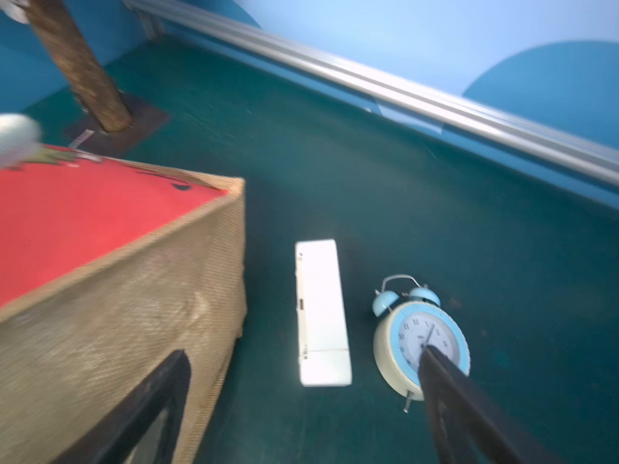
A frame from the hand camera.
direct distance the spot at (130, 342)–the alarm clock located at (406, 334) - 25 centimeters
the spot at (72, 439) range from camera - 14 centimeters
point-to-point distance the spot at (513, 46)–the spot at (72, 439) - 59 centimeters
depth to the alarm clock located at (406, 334) - 29 centimeters
depth at the spot at (130, 342) - 16 centimeters
depth difference (the spot at (513, 46) farther than the spot at (184, 399)) - 28 centimeters
camera range to the spot at (187, 335) - 21 centimeters
